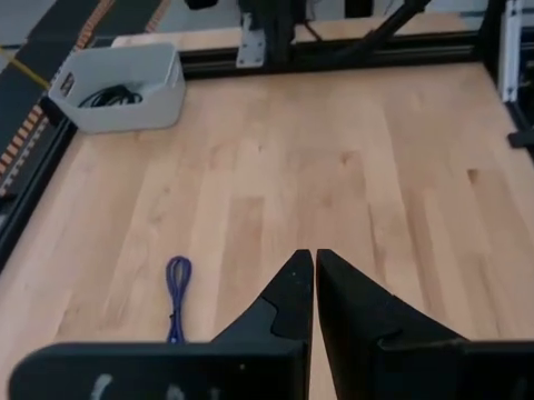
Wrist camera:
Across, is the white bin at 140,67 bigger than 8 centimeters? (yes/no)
Yes.
